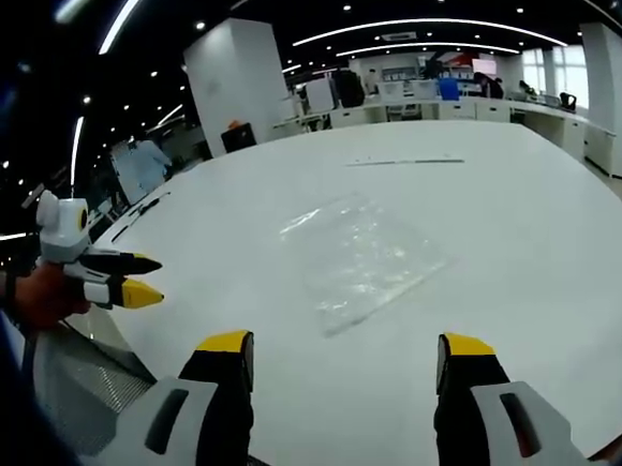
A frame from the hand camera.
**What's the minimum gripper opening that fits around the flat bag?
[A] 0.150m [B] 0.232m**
[A]

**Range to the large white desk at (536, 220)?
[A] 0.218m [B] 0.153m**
[A]

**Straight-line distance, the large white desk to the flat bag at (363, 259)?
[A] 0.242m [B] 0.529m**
[A]

